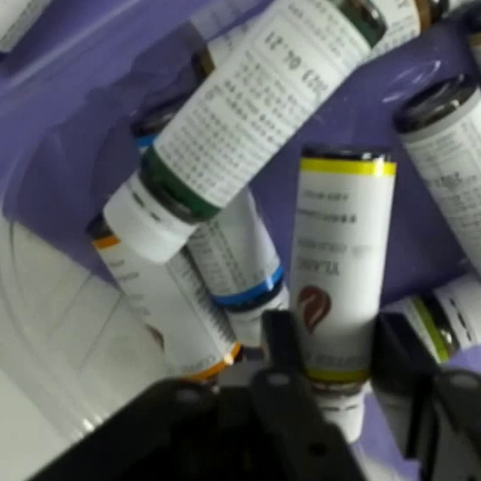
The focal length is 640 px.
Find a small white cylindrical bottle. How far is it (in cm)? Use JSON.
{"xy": [340, 246], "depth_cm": 15.5}
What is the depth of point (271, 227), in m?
0.199
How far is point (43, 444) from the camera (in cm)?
25.2
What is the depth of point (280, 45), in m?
0.140
